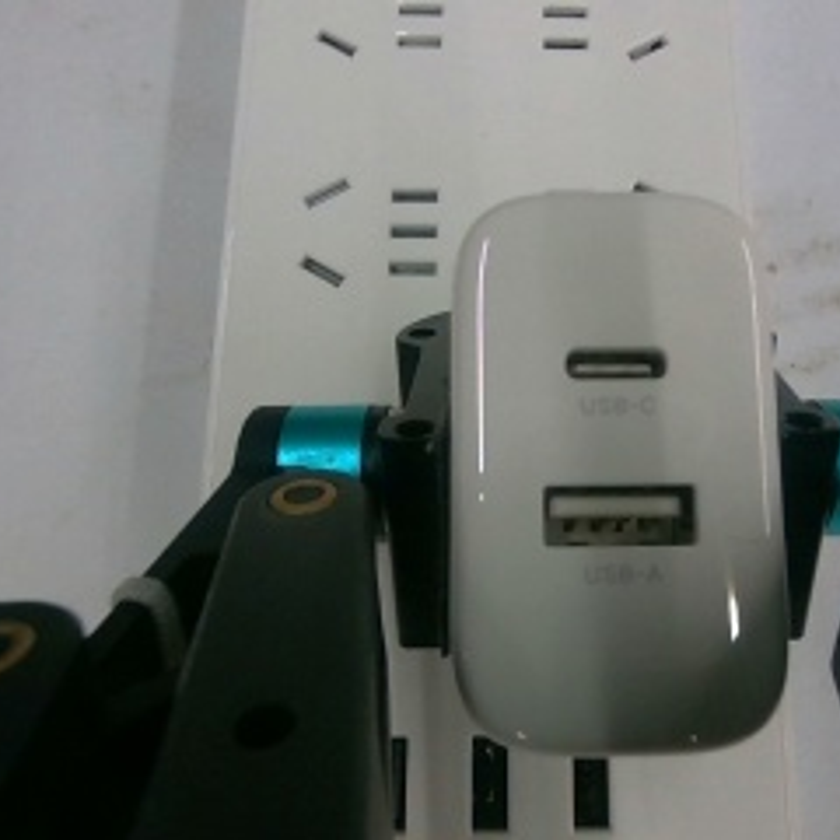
Question: The white USB charger — depth?
Answer: About 0.072 m.

Question: What's the grasp width for the white USB charger?
Answer: About 0.031 m.

Question: Please tell me how long the white USB charger is.
Answer: About 0.054 m.

